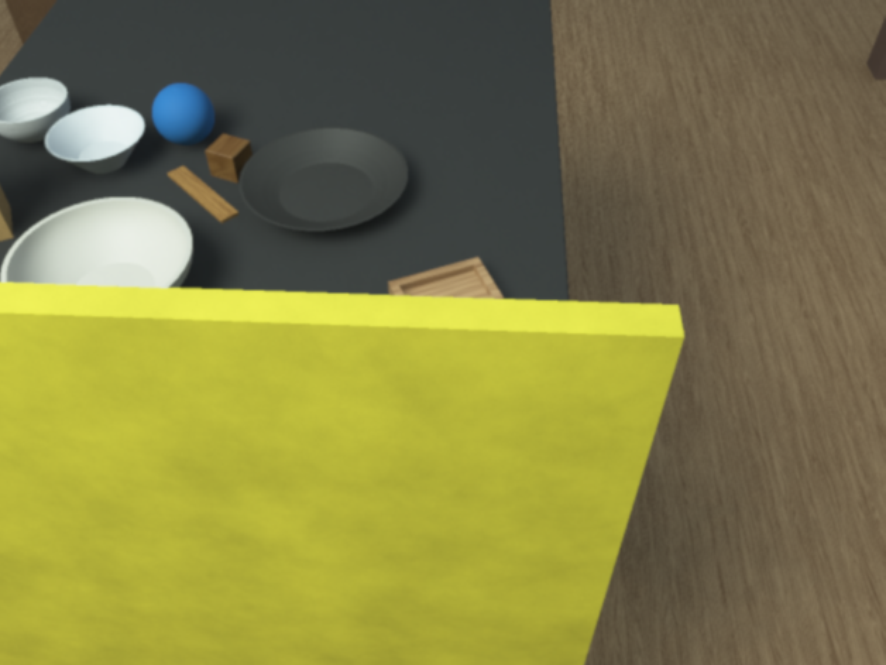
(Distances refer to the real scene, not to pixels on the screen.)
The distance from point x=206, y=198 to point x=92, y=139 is 17.4 centimetres.
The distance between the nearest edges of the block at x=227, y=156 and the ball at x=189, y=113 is 2.9 centimetres.
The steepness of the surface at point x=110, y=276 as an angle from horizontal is 0 deg.
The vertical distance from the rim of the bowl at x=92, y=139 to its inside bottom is 2.9 centimetres.
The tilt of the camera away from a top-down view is 42 deg.
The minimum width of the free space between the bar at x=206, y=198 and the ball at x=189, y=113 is 2.8 centimetres.
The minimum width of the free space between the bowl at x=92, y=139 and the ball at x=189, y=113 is 1.0 centimetres.
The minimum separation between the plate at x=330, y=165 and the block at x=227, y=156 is 0.8 centimetres.
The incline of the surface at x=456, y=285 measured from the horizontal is 0 deg.
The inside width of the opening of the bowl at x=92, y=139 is 9.9 centimetres.
